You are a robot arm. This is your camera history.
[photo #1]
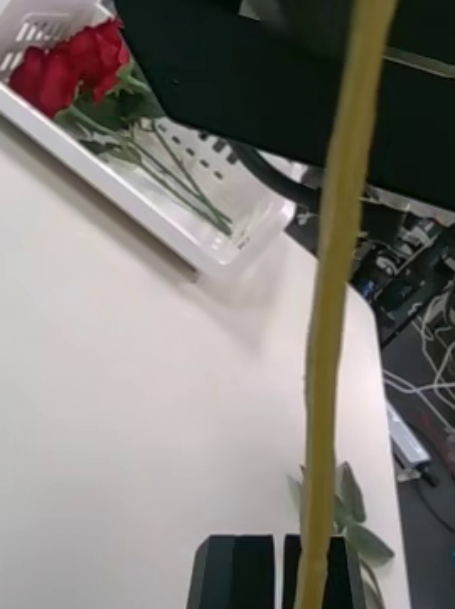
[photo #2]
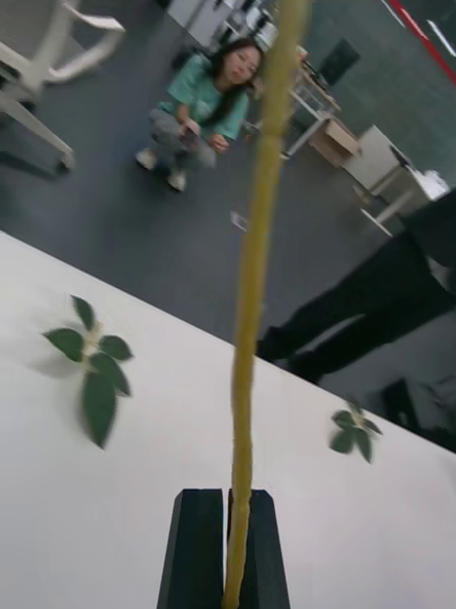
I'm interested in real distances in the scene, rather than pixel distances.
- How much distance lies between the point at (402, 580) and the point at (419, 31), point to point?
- 529.0 cm
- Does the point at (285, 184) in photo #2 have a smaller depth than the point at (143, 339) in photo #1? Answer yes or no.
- no
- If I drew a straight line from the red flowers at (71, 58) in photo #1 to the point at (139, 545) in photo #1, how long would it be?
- 50.8 cm
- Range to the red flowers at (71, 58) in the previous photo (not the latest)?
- 69.4 cm
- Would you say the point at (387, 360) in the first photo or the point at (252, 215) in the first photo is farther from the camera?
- the point at (387, 360) in the first photo
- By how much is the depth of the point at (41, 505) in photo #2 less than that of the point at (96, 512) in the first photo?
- 7.8 cm
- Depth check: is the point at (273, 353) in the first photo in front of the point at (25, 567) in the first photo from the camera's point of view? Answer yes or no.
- no
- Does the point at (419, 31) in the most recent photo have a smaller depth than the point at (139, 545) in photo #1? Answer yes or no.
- no
